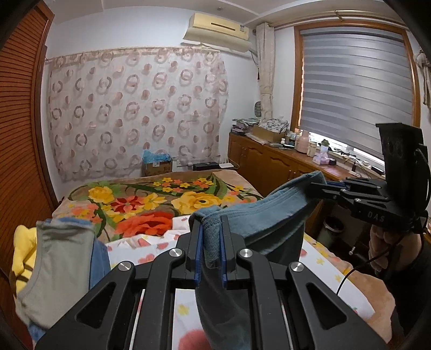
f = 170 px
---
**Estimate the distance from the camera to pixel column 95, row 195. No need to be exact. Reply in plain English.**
36 inches from the camera.

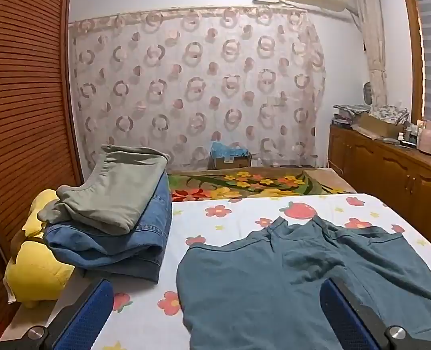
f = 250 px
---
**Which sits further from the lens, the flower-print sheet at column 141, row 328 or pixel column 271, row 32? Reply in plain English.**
That's pixel column 271, row 32.

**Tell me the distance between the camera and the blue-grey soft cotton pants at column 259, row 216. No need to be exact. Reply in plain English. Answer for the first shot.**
It's roughly 6 inches from the lens.

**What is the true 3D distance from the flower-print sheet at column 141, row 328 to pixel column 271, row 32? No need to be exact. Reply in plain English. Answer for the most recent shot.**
About 90 inches apart.

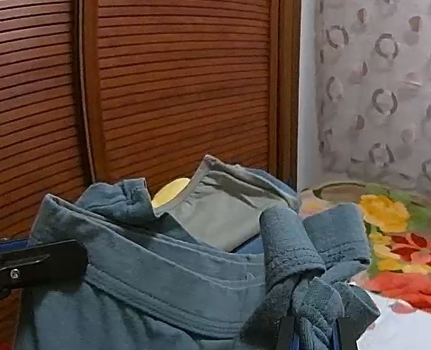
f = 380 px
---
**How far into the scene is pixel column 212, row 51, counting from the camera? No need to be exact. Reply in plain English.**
Roughly 43 inches from the viewpoint.

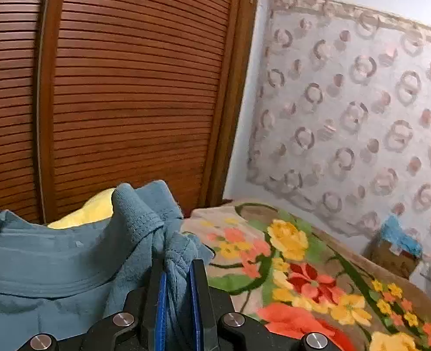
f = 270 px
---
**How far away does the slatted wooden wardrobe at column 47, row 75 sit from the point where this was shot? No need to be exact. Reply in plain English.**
22 inches.

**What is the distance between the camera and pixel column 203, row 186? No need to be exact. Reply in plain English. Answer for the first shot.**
Around 49 inches.

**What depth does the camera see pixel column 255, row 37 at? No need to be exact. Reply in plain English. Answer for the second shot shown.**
It's 75 inches away.

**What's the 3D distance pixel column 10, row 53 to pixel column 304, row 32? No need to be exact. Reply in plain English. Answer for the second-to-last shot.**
I get 75 inches.

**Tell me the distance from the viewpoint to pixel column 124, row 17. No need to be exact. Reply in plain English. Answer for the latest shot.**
27 inches, roughly.

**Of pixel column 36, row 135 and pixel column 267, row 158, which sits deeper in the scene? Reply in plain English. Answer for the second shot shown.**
That's pixel column 267, row 158.

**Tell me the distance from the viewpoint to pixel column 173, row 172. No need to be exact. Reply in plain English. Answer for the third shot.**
Roughly 43 inches.

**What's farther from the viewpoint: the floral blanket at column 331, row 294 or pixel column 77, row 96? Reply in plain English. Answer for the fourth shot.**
The floral blanket at column 331, row 294 is the more distant one.

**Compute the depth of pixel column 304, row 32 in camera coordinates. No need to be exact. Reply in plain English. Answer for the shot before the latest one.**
88 inches, roughly.

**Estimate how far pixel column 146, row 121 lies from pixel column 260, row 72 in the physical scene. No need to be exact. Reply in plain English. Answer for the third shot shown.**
They're about 18 inches apart.

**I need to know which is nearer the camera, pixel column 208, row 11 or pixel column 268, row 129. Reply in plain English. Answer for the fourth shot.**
Pixel column 208, row 11, by the look of it.

